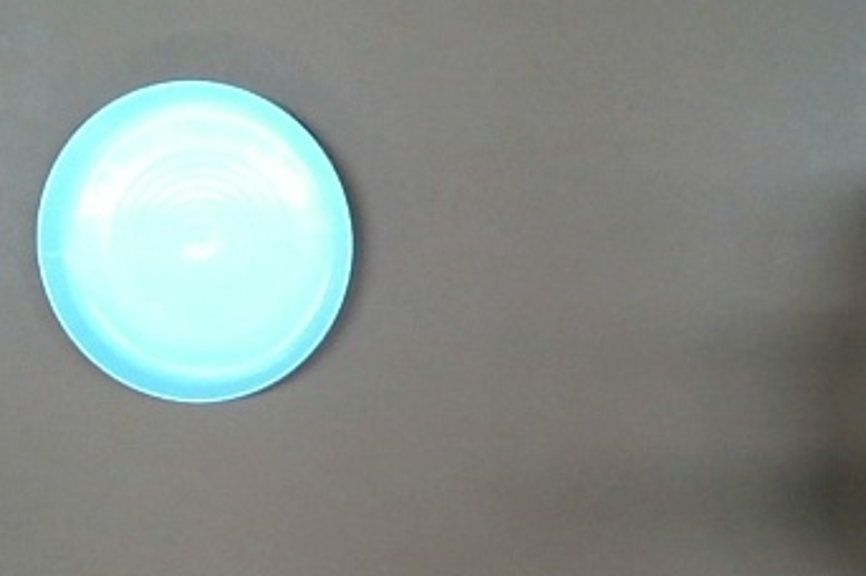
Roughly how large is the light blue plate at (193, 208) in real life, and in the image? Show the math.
Actual size: about 18.4 cm
Edges: (195, 82), (195, 400)
Apparent size = 400 - 82 = 318 px
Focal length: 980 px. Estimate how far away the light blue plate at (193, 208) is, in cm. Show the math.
Depth = focal length * actual size / apparent size = 980 * 18.4 / 318 = 56.7 cm
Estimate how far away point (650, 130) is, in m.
0.566
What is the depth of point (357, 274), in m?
0.584
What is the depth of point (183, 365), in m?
0.588
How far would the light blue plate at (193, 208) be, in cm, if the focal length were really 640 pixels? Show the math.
Depth = focal length * actual size / apparent size = 640 * 18.4 / 318 = 37.0 cm
